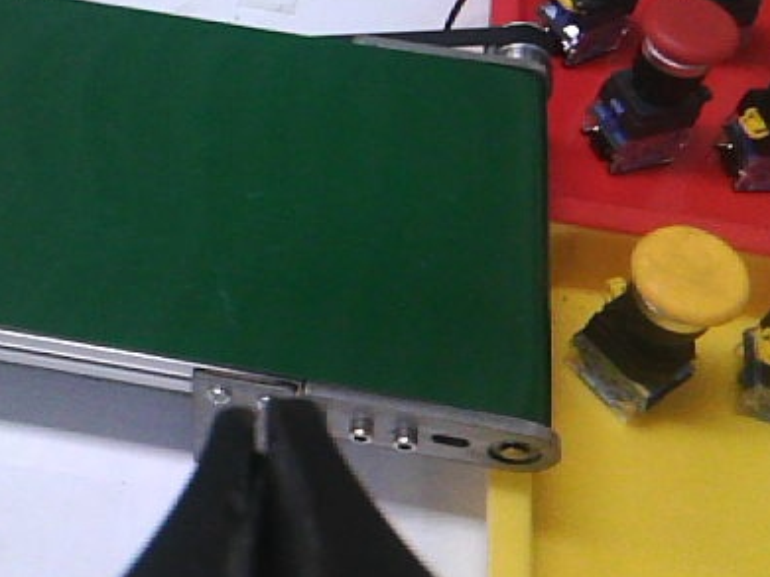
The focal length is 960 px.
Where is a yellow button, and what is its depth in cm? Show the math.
Pixel: (690, 278)
Opposite edges: (633, 277), (747, 277)
Apparent size = 747 - 633 = 114 px
Physical size ≈ 3.6 cm
Depth = focal length × physical size / apparent size = 960 × 3.6 / 114 = 30.3 cm
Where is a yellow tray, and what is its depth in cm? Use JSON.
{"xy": [700, 562], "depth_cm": 33.4}
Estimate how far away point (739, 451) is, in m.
0.358
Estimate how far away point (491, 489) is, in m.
0.324
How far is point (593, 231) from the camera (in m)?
0.383
